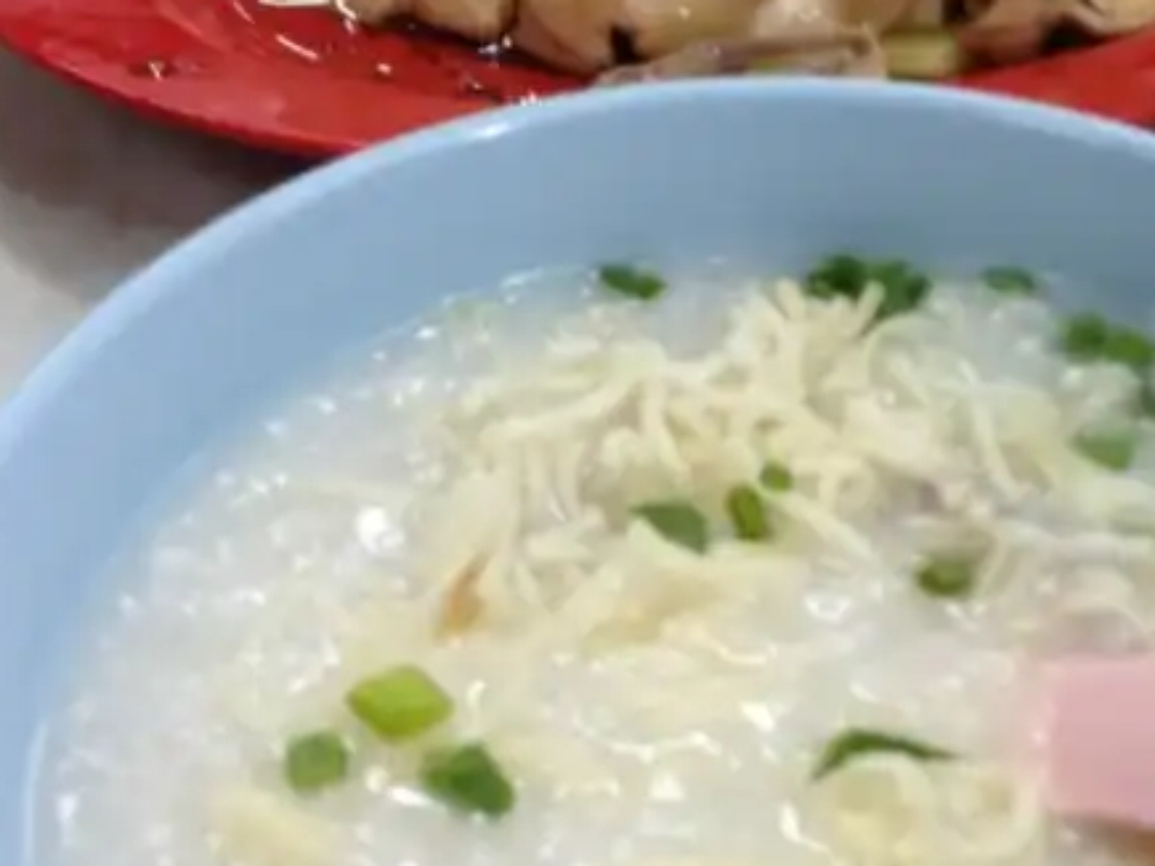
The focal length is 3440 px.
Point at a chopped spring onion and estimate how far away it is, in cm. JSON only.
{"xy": [874, 745], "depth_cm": 35.4}
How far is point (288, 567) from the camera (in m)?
0.370
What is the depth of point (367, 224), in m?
0.381
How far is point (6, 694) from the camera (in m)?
0.350
